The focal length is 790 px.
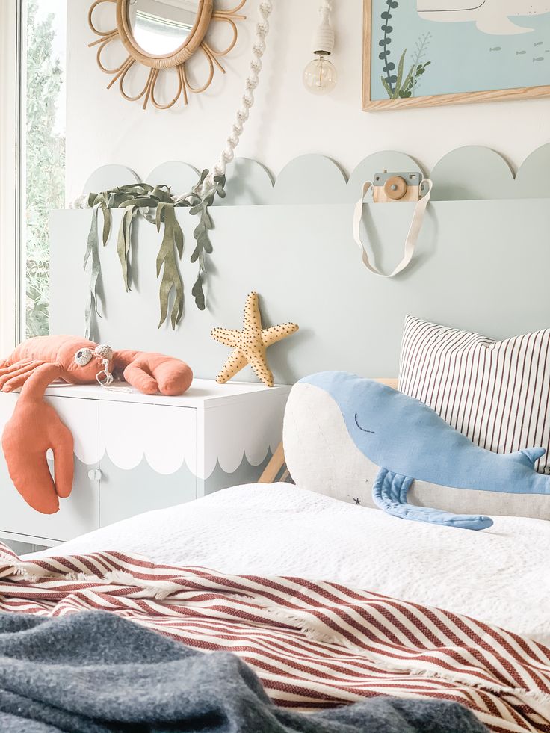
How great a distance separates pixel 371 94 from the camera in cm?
211

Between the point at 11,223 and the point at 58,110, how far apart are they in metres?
0.45

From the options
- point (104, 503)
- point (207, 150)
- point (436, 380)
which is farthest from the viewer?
point (207, 150)

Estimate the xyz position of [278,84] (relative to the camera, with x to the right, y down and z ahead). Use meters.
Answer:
(0.01, -0.81, 2.25)

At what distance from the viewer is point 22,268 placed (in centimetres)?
293

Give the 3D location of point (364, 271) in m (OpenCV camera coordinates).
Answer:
(0.23, -0.24, 2.03)

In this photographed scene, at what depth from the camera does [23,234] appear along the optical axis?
2.93m

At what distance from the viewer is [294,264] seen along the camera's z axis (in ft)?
6.97

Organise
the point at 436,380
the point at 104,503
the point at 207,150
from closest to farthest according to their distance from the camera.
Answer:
the point at 436,380 → the point at 104,503 → the point at 207,150

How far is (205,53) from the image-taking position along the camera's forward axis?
233 centimetres

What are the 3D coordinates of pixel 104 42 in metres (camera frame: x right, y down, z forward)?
(-0.54, -1.03, 2.50)

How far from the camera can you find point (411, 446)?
59.3 inches

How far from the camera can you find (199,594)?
3.13 ft

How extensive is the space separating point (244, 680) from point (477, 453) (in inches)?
39.0

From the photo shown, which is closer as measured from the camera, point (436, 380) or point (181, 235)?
point (436, 380)

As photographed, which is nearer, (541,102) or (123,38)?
(541,102)

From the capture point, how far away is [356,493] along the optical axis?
60.9 inches

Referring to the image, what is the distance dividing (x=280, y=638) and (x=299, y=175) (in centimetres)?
161

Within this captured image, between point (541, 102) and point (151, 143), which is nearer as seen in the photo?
point (541, 102)

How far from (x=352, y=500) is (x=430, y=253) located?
710 millimetres

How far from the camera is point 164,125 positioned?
8.02 feet

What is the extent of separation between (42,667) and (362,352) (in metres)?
1.52

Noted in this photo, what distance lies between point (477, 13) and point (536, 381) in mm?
997
